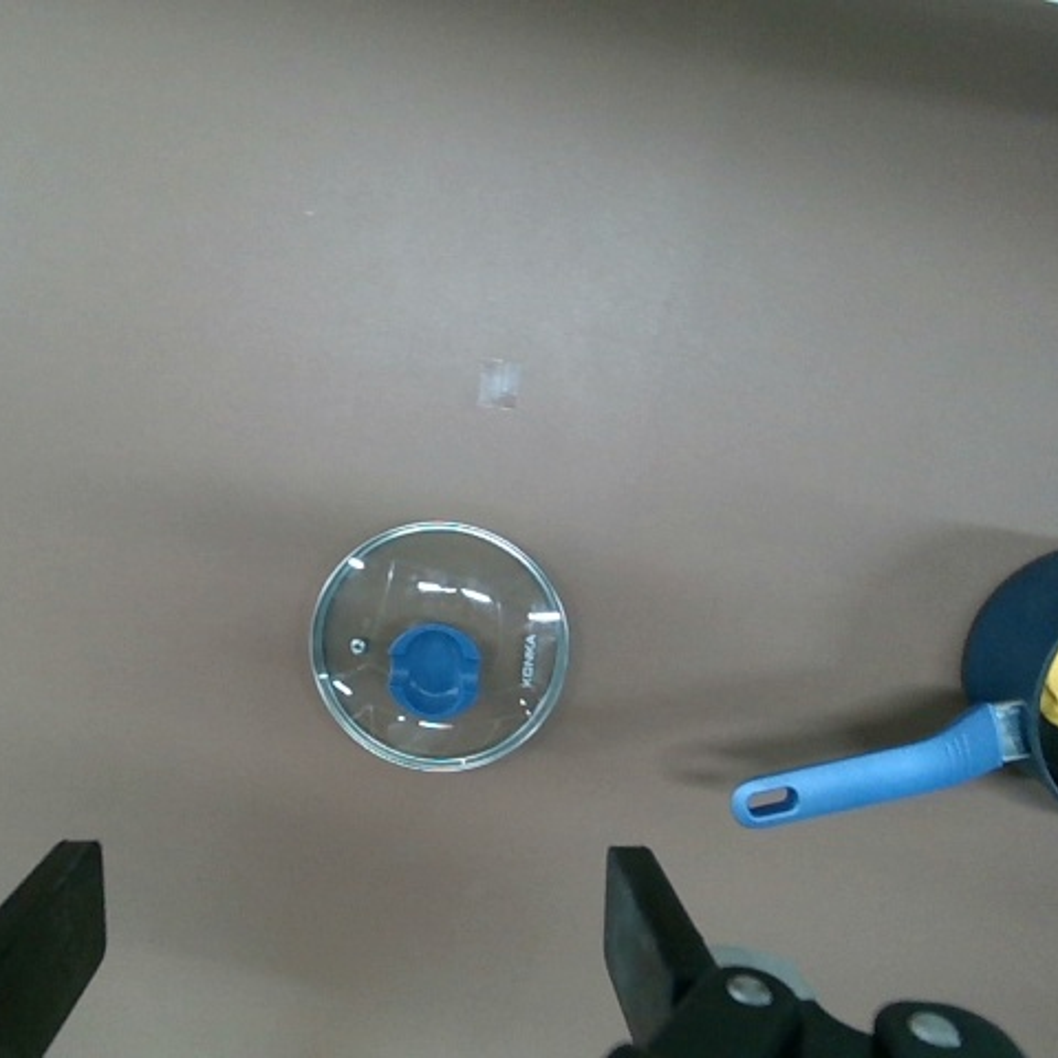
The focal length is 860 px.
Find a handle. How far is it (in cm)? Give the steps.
Position in the image: (869, 776)
Edge pixels: (737, 821), (1022, 727)
Span in pixels = √((1022 - 737)² + (821 - 727)²) = 300 px
Physical span ≈ 17.2 cm
Depth = focal length · physical span / span in pixels = 860 · 17.2 / 300 = 49.3 cm
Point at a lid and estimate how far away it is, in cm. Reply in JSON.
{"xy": [439, 644], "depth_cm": 51.4}
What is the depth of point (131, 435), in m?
0.560
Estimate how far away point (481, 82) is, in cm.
51.1
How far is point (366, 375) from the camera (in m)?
0.544
